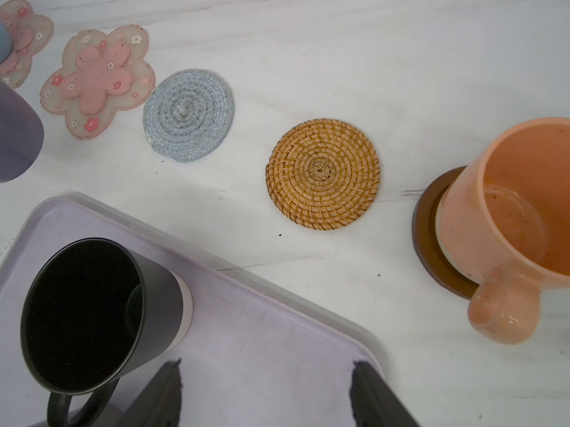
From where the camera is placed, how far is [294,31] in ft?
1.195

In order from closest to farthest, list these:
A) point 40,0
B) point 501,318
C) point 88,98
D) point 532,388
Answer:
point 501,318
point 532,388
point 88,98
point 40,0

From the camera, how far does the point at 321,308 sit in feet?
0.924

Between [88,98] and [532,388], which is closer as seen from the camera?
[532,388]

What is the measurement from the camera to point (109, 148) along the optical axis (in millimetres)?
350

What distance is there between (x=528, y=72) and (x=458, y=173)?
0.414ft

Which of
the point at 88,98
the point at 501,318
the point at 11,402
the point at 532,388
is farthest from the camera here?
the point at 88,98

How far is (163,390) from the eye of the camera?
8.0 centimetres

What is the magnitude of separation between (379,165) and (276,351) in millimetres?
182

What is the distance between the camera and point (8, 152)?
0.822 feet

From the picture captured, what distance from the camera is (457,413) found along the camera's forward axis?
0.826 ft

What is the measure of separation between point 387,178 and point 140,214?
24.9 cm

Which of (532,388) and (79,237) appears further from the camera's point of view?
(79,237)

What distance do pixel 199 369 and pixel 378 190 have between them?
22.1 cm

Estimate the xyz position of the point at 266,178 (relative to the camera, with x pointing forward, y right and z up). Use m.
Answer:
(0.315, -0.020, 0.033)

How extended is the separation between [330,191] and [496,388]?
191 mm

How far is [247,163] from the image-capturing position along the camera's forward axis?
32.6 centimetres

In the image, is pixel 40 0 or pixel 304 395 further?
pixel 40 0

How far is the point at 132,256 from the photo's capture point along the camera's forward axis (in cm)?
20.1

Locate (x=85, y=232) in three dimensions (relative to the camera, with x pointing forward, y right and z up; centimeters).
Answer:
(32.2, -21.1, -1.9)

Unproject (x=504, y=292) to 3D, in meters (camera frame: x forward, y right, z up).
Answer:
(0.190, 0.123, -0.041)

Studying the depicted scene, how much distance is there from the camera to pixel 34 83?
0.390 m

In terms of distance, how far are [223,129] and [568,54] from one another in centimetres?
34.2
